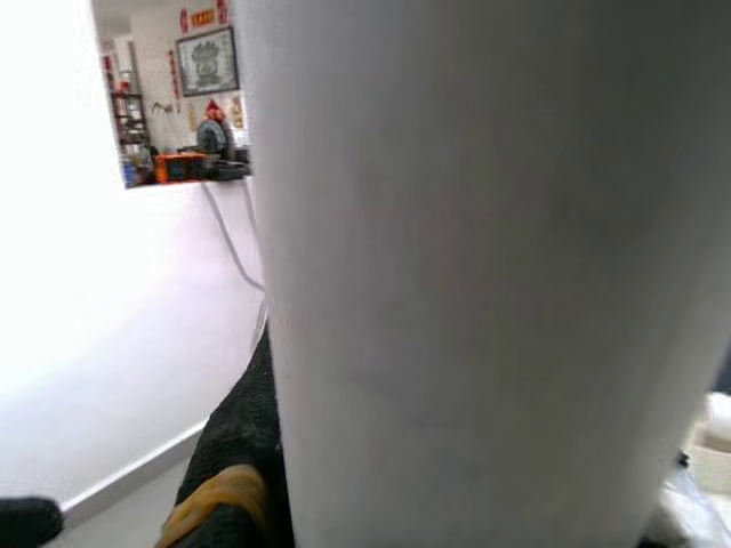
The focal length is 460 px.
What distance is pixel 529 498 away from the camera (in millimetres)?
56

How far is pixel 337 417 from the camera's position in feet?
0.190

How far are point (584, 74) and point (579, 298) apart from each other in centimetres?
2.2

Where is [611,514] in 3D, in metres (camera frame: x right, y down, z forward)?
(0.033, 0.032, 0.060)

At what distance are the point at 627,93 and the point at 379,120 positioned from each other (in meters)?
0.023

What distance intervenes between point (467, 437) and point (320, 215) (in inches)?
1.21

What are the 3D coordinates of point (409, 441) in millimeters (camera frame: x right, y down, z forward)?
(6, 21, 55)

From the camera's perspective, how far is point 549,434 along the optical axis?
0.053m

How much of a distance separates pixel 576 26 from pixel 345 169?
25 millimetres

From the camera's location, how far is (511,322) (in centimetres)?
4.9

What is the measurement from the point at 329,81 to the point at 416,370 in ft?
0.107

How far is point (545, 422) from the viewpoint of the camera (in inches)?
2.07

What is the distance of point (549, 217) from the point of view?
0.147ft

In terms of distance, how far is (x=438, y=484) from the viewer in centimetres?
5.6

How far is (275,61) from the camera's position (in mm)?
49

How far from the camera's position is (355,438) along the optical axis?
5.8 centimetres

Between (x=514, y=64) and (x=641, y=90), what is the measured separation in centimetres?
1.2

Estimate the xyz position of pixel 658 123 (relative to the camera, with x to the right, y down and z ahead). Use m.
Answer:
(0.027, -0.013, 0.042)
